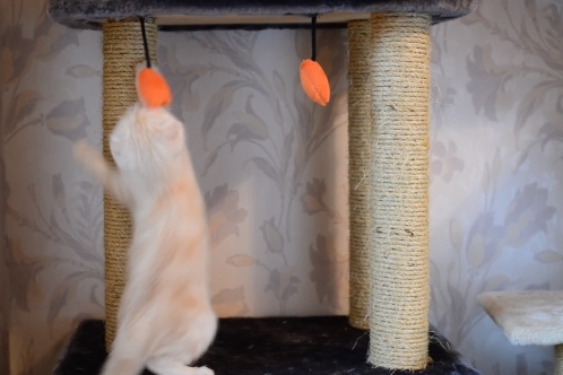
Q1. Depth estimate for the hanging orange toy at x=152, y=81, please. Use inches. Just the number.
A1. 60.9

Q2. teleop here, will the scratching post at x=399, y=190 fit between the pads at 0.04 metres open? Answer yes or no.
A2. No

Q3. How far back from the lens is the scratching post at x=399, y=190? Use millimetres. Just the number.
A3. 1650

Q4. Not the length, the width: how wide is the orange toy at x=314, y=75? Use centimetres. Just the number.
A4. 3.5

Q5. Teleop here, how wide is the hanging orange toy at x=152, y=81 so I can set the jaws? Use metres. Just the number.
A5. 0.039

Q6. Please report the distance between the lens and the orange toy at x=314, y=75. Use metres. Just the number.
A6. 1.616

